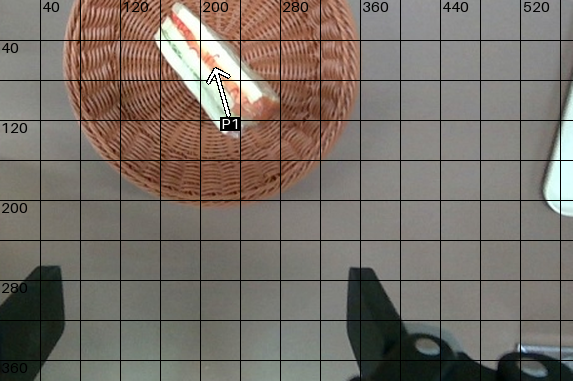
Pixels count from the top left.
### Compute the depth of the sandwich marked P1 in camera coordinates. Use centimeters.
44.1 cm

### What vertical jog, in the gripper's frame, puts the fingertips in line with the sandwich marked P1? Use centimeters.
5.0 cm up

